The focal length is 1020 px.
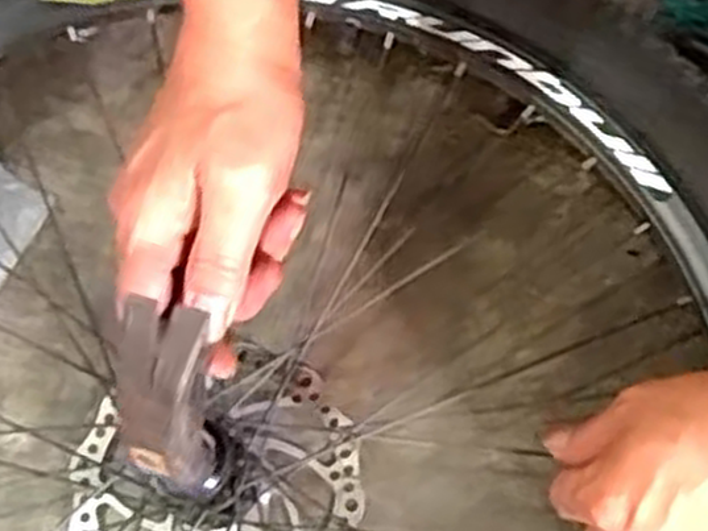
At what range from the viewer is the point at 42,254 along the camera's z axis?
0.595 m

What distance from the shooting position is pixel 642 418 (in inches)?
16.44

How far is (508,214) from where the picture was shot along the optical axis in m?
0.597

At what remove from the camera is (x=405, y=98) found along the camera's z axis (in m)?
0.625

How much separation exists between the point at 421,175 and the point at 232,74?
0.764 feet

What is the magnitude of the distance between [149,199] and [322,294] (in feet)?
0.645

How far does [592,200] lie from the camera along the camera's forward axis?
1.948 ft

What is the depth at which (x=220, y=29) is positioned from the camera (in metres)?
0.393

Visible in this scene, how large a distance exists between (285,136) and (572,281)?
0.243 m

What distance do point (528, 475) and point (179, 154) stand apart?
26.9 cm

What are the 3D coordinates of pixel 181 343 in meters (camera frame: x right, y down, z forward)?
(-0.061, 0.028, 0.365)

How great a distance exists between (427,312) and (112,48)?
0.258m

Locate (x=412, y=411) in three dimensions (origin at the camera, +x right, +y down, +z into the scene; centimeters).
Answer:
(3.2, 7.9, 54.9)

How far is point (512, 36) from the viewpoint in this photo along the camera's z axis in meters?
0.562

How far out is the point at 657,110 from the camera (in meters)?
0.536

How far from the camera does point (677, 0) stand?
618 mm

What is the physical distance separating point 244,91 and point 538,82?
0.218 m

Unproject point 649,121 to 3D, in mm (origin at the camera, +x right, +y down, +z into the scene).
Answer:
(157, -76, 536)
